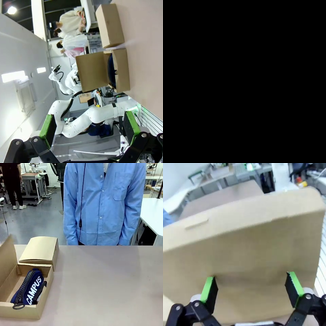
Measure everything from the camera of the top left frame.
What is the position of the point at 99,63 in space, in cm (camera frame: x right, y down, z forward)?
(12.8, -12.4, 85.0)

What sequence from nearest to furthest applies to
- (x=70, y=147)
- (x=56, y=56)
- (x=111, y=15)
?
(x=111, y=15) < (x=70, y=147) < (x=56, y=56)

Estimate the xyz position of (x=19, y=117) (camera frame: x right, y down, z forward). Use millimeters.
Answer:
(-1282, 724, 2256)

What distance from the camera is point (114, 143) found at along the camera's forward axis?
3537 millimetres

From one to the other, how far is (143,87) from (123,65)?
0.183 meters

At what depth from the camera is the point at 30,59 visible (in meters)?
3.540

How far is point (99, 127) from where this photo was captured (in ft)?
9.449

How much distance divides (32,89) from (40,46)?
2.309m

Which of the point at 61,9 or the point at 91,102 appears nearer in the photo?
the point at 91,102

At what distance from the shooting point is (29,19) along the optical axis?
4.999 metres

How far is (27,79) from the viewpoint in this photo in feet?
9.867

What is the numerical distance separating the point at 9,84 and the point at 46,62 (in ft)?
10.678

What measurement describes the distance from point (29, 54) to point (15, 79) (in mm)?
1339

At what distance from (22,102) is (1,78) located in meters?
0.759

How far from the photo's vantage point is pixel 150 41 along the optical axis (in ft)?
1.281

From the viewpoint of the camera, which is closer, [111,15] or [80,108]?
[111,15]

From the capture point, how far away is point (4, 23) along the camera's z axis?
2.152 m

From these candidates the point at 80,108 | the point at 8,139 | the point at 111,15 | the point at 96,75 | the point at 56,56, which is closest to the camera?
the point at 111,15

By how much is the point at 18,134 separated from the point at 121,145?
1886 mm

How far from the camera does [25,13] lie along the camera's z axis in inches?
191.34

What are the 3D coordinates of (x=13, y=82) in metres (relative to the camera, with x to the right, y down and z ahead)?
(-1.437, 0.012, 2.349)

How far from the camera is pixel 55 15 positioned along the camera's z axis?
5.617 meters

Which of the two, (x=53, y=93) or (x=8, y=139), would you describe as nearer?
(x=8, y=139)
